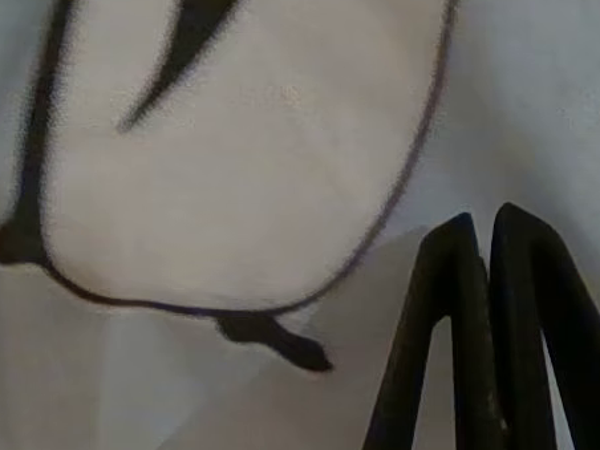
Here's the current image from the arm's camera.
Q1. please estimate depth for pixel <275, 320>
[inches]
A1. about 5.4 in

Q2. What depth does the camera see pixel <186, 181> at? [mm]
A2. about 143 mm

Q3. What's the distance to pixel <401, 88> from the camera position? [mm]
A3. about 135 mm

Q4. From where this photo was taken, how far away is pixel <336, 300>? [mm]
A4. about 134 mm

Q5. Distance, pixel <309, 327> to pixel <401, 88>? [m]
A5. about 0.040 m

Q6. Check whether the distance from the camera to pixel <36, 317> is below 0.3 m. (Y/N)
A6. Y

